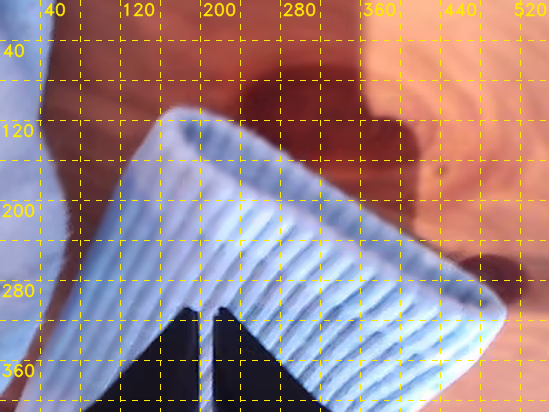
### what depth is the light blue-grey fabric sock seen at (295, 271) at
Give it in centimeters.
12.9 centimetres

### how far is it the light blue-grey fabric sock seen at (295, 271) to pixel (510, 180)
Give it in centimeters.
4.0 centimetres

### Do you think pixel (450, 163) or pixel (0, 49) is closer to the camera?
Pixel (0, 49)

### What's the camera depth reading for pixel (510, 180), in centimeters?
13.2 centimetres

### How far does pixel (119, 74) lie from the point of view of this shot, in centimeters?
12.6 centimetres

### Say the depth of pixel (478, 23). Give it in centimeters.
12.4 centimetres

